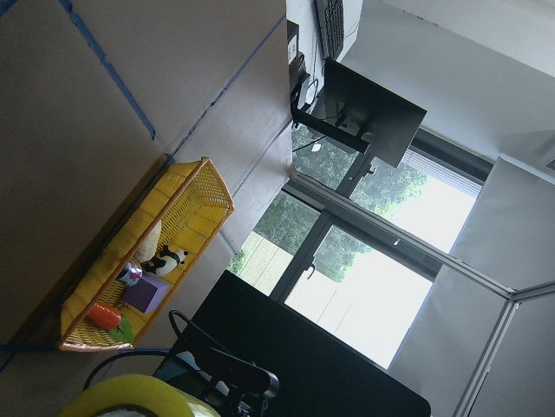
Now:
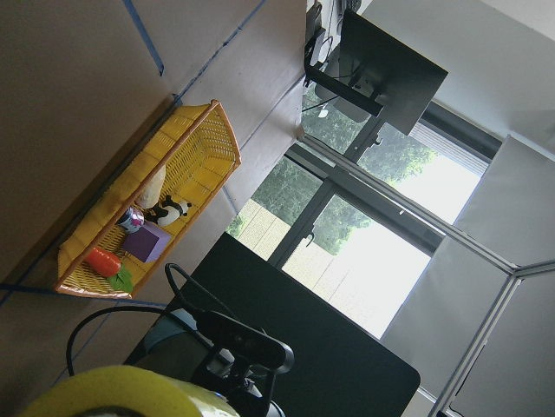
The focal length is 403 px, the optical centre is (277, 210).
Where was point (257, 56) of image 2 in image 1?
[244, 110]
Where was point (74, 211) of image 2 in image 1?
[75, 270]
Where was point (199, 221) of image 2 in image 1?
[198, 266]
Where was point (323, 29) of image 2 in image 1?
[308, 74]
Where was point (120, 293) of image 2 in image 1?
[121, 344]
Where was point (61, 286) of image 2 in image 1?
[63, 343]
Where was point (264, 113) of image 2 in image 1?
[255, 158]
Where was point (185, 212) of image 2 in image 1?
[182, 260]
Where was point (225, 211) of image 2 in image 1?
[223, 253]
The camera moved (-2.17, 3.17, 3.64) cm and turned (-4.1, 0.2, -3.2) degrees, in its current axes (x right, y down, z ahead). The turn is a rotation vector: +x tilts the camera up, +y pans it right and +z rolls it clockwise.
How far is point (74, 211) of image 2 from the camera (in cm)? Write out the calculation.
Same point in image 1: (75, 270)
Lens distortion: small
With the camera's turn undone = (75, 270) rotated by (4.1, -0.2, 3.2) degrees = (72, 230)
Parallax in y = 230 - 211 = 19 px
Pixels from centre = 230 - 210 = 20 px
Depth = (focal length * move down - pixels from centre * move ahead) / parallax = (403 * 3.17 - 20 * 3.64) / 19 = (1277.51 - 72.8) / 19 = 1204.71 / 19 = 63.4 cm
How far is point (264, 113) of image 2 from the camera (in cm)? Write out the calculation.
Same point in image 1: (255, 158)
Lens distortion: small
With the camera's turn undone = (255, 158) rotated by (4.1, -0.2, 3.2) degrees = (257, 127)
Parallax in y = 127 - 113 = 14 px
Pixels from centre = 127 - 210 = -83 px
Depth = (focal length * move down - pixels from centre * move ahead) / parallax = (403 * 3.17 - (-83) * 3.64) / 14 = (1277.51 - (-302.12)) / 14 = 1579.63 / 14 = 112.8 cm
